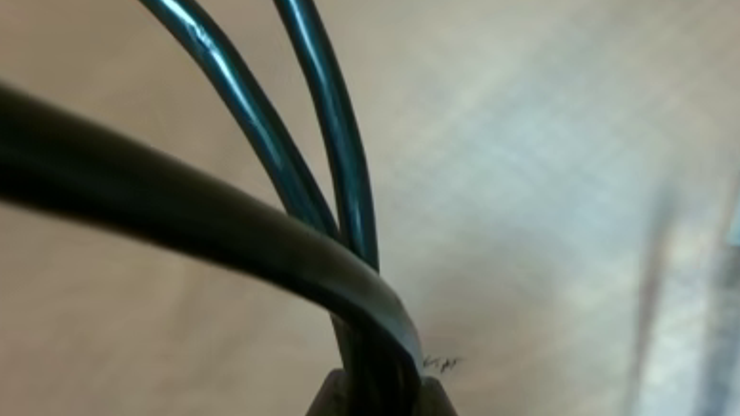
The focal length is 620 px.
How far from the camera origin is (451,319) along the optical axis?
0.294 metres

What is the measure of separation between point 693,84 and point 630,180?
0.175ft

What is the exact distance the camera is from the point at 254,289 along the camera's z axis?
12.46 inches

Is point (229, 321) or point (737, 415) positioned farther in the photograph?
point (229, 321)

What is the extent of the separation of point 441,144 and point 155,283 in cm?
16.5

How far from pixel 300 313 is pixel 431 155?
0.102 meters

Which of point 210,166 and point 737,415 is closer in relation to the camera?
point 737,415

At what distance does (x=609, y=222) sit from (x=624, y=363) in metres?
0.064

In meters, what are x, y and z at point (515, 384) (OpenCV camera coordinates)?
(0.068, 0.081, 0.286)

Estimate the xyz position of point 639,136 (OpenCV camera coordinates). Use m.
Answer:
(0.126, -0.033, 0.282)

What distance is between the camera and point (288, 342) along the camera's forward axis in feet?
1.019

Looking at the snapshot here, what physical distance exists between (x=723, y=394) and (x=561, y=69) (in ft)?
0.535

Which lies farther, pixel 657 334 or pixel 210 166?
pixel 210 166

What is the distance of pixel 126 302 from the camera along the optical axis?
13.03 inches

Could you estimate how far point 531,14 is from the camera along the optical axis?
0.975ft

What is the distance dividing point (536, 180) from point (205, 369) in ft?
0.622

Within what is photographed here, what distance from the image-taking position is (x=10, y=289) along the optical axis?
1.138ft

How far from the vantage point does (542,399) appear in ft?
0.928

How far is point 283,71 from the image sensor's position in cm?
32.2

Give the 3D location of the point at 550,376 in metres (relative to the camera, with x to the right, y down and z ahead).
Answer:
(0.083, 0.077, 0.283)

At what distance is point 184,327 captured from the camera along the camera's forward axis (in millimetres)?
323
